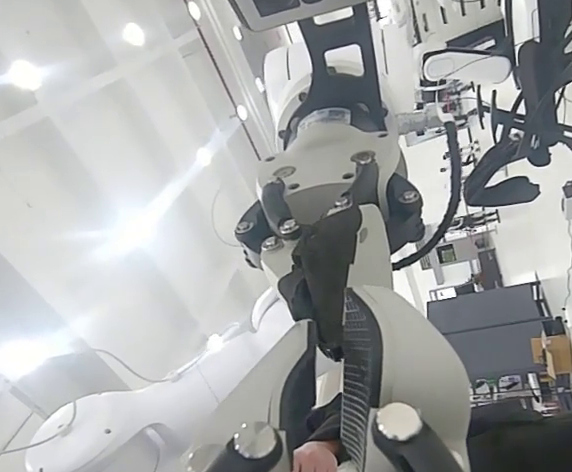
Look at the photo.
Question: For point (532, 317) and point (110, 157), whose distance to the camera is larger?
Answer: Point (110, 157)

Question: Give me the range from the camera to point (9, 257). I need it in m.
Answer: Approximately 4.35 m

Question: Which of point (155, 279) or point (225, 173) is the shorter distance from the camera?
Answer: Point (155, 279)

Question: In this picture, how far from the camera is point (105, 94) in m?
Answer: Approximately 5.51 m

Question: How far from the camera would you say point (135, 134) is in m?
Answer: Approximately 5.70 m

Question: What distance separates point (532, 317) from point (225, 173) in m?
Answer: Approximately 4.53 m

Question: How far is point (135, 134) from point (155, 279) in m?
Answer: Approximately 1.71 m

